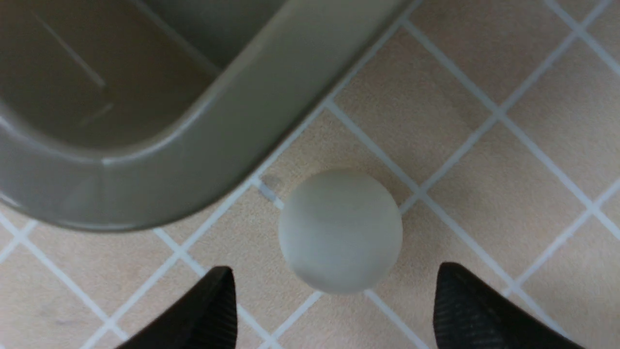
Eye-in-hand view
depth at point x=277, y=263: 16.1 centimetres
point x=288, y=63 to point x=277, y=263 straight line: 10.9 centimetres
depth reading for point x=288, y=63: 6.3 centimetres
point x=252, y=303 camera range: 16.3 centimetres
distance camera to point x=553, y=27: 14.8 centimetres
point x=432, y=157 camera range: 15.4 centimetres
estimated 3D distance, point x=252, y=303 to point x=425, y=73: 10.3 centimetres
